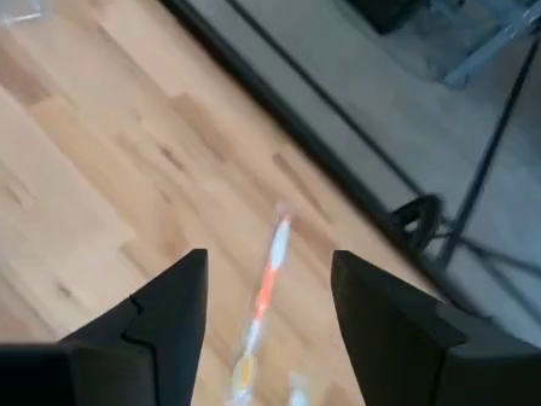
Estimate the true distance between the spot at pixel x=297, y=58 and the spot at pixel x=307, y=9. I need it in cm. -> 51 centimetres
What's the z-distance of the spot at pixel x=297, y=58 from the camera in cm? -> 213 centimetres
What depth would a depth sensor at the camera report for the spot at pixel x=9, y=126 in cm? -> 31 centimetres
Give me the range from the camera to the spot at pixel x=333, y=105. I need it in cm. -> 209 centimetres
